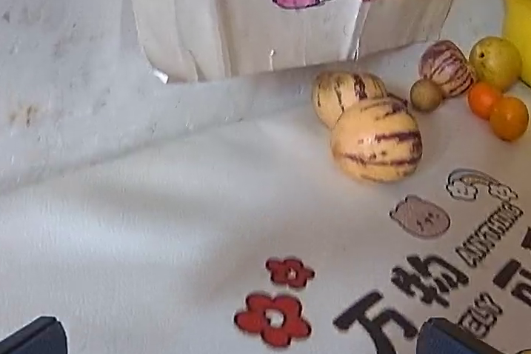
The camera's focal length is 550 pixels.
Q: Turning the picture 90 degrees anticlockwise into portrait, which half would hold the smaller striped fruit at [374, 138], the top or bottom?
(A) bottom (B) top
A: (B)
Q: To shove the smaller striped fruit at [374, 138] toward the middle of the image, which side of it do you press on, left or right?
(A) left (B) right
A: (B)
